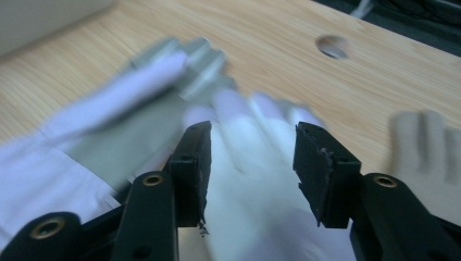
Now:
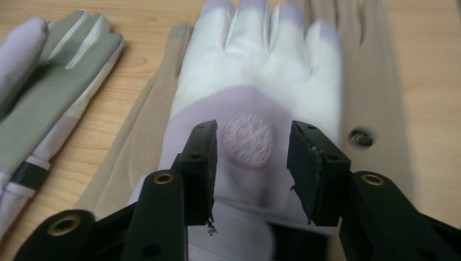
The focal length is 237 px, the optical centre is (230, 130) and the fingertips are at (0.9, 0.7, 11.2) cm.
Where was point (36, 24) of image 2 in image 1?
[180, 59]
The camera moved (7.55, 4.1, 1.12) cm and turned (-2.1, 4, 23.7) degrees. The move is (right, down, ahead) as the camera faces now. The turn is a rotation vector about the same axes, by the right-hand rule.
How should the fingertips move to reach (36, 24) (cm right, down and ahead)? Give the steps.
Match in image 1: (180, 59)
Lens distortion: small
Corrected for the turn = (180, 59) rotated by (2.1, -4, -23.7) degrees = (135, 79)
Shift in x = 135 − 36 = 99 px
Pixels from centre = 135 − 230 = -95 px
Depth = (focal length × move right − pixels from centre × move ahead) / shift = (237 × 7.55 − (-95) × 1.12) / 99 = (1789.35 − (-106.4)) / 99 = 1895.75 / 99 = 19.1 cm
Right of the camera = (x − centre x) × depth / focal length = (36 − 230) × 19.1 / 237 = -15.6 cm
Down from the camera = (y − centre y) × depth / focal length = (24 − 130) × 19.1 / 237 = -8.5 cm
Offset = (right, down, depth) − fingertips = (-15.6, -8.5, 19.1) − (0.9, 0.7, 11.2) = (-16.5, -9.2, 7.9) cm
Between the fingers? no
